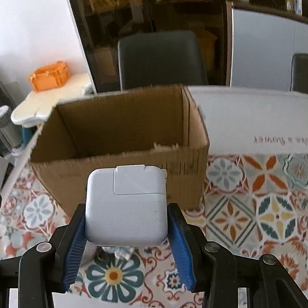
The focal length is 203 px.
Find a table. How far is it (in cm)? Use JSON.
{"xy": [272, 115], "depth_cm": 44.6}
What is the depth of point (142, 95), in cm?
32.5
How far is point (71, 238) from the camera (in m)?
0.08
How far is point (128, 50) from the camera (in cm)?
81.9
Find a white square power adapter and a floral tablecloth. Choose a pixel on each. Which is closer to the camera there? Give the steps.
White square power adapter: at (126, 205), depth ≈ 9.7 cm
Floral tablecloth: at (288, 194), depth ≈ 29.1 cm
Compare the depths: 9.7 < 29.1
Answer: white square power adapter
